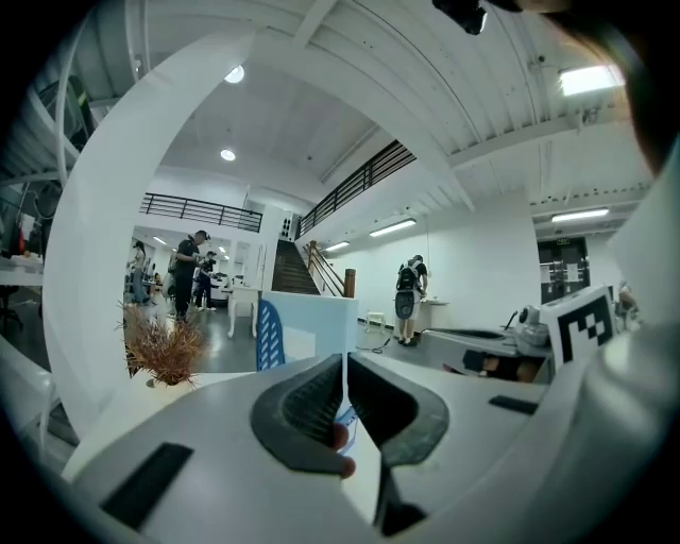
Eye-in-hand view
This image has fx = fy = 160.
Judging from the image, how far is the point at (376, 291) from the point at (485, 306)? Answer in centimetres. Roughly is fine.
242

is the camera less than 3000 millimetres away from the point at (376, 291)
no

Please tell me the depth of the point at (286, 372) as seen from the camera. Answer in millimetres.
81

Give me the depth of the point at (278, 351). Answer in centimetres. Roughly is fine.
30

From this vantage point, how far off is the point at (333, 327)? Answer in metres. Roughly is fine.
0.24

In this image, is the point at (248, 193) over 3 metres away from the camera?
yes

